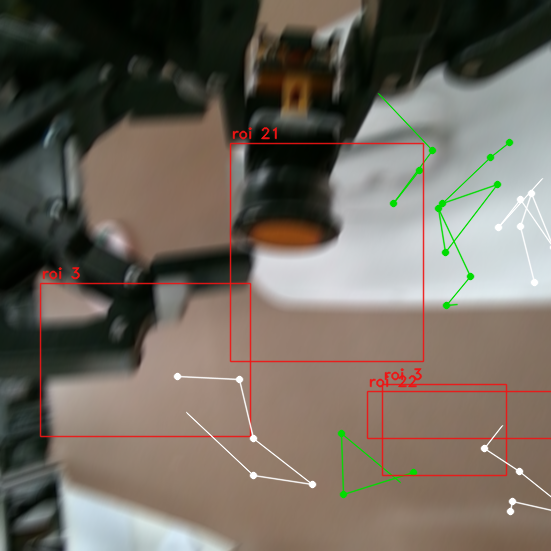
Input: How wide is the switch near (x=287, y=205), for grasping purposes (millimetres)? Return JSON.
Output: {"result_mm": 28}
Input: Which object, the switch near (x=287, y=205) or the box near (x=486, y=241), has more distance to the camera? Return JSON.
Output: {"result": "box"}
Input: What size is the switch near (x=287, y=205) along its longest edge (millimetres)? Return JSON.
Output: {"result_mm": 67}
